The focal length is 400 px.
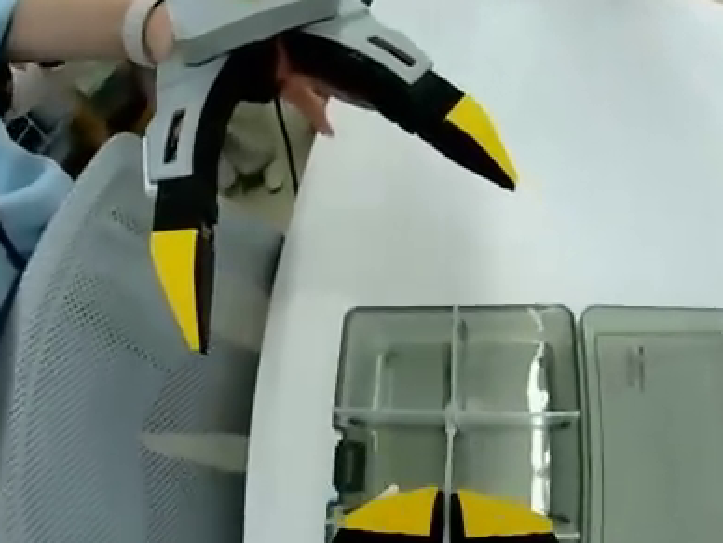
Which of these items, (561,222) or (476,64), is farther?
(476,64)

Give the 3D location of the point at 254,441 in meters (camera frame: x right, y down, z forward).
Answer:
(-0.075, 0.107, 0.236)

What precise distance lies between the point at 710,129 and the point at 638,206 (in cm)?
14.9

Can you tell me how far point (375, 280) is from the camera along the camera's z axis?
263mm

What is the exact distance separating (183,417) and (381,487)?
0.164 metres

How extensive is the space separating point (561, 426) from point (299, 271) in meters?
0.203

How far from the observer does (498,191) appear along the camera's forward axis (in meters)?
0.268

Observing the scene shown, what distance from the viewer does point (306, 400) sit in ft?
0.780

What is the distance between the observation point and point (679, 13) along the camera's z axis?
34.8 centimetres

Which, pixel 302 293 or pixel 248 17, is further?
pixel 302 293

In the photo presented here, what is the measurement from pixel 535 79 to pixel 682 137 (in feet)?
0.490

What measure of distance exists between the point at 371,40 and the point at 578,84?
24.7 centimetres

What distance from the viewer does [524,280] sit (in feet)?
0.752

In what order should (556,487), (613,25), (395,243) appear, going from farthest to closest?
1. (613,25)
2. (395,243)
3. (556,487)

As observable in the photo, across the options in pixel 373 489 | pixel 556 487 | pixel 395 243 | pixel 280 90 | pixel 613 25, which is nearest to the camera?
pixel 556 487

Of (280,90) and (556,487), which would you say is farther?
(280,90)

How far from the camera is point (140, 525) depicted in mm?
211

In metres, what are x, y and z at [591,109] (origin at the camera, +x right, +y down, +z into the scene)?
(0.193, -0.151, 0.285)

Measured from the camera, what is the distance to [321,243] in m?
0.294

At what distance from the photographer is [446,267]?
25.1 cm

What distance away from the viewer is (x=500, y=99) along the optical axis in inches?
12.52

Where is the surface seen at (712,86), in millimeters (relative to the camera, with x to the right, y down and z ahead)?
(357, -221, 264)

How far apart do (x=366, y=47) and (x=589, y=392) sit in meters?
0.198
